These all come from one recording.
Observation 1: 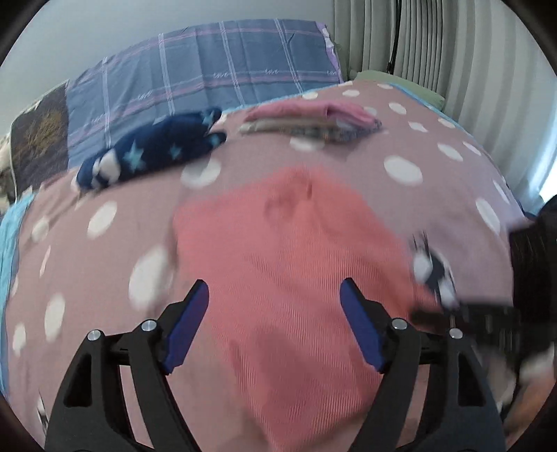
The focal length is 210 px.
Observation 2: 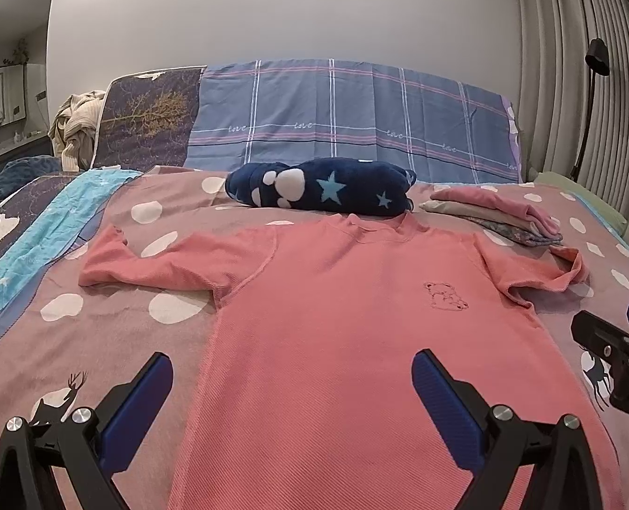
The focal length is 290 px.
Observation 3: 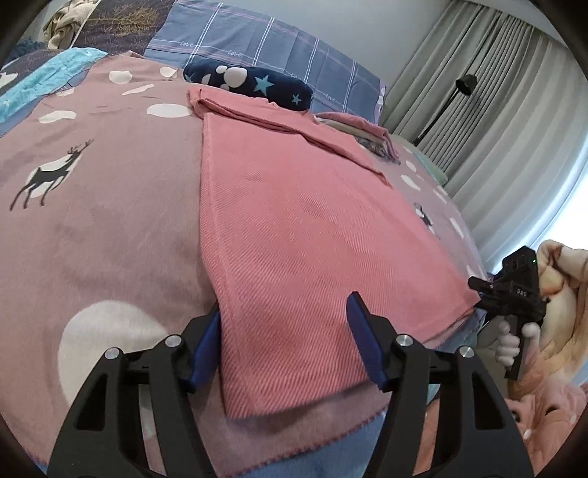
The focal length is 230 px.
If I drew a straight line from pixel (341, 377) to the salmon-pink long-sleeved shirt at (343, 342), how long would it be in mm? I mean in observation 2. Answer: 39
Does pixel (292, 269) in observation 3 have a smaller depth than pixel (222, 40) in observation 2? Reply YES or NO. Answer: YES
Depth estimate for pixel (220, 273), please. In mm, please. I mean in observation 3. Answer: 112
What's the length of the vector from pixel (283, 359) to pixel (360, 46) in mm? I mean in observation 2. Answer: 1361
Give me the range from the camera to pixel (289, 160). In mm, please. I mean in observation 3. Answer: 258
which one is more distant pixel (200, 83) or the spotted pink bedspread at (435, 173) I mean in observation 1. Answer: pixel (200, 83)
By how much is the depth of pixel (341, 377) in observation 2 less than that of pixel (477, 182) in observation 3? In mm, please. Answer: 816
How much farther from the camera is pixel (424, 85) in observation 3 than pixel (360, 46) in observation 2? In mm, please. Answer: 174
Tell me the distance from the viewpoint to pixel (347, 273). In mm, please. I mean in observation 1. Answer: 206
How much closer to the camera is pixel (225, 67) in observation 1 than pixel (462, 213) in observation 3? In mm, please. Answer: 376
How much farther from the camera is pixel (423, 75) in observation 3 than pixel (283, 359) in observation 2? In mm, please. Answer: 976
